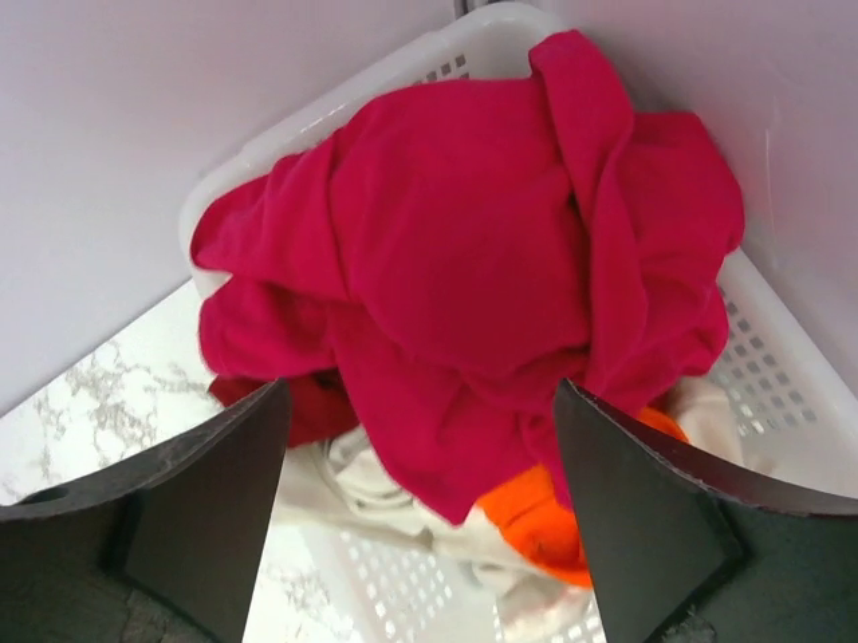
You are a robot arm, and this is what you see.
distance camera to the red cloth located at (421, 255)	0.220 meters
finger-to-white basket located at (797, 409) gap	0.226 meters
